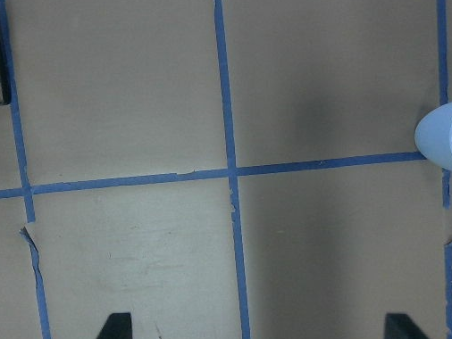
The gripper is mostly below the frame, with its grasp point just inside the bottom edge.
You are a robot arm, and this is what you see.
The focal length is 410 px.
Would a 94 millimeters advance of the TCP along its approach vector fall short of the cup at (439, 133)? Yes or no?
yes
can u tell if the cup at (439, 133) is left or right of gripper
Easy: right.
